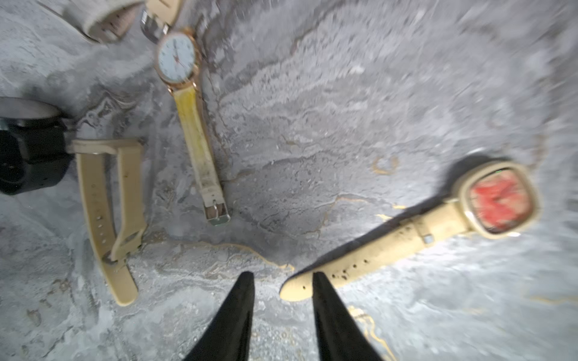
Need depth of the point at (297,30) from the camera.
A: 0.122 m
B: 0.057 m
A
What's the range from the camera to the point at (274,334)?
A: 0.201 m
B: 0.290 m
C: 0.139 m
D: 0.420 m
C
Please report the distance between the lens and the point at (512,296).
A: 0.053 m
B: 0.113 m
B
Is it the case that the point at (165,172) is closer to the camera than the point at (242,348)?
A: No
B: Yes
A
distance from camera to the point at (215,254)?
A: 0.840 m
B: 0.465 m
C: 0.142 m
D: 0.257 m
C
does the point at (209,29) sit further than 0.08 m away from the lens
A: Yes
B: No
A
